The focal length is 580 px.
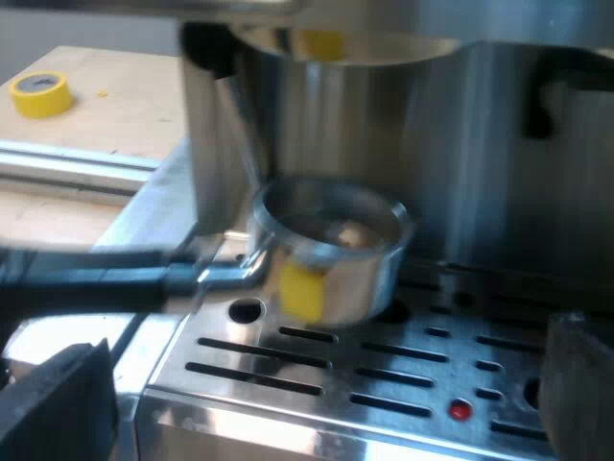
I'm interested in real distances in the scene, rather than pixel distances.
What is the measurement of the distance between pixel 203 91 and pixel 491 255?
17.8 centimetres

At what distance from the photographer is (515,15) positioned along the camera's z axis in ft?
0.461

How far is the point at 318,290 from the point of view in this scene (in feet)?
0.652

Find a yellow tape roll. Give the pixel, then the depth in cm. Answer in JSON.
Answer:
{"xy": [41, 94], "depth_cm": 56.3}

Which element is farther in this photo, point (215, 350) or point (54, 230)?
point (54, 230)

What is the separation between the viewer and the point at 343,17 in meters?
0.150

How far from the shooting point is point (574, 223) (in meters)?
0.301

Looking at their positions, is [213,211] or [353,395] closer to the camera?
[353,395]

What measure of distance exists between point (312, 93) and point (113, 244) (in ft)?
0.502

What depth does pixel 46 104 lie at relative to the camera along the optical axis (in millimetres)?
568

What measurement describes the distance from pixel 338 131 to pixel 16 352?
0.634 feet

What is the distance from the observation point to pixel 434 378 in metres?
0.272

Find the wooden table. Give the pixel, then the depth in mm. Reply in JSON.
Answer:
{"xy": [115, 106], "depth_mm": 591}

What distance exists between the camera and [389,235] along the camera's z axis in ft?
0.742

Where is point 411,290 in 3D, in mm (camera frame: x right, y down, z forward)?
(52, 27, 316)

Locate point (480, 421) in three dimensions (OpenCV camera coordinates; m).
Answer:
(0.071, 0.078, 0.254)

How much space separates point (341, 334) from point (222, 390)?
0.210 feet

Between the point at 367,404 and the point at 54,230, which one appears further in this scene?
the point at 54,230

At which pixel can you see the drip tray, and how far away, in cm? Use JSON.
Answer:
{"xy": [384, 375], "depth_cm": 27.5}

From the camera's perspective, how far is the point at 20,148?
0.489 meters
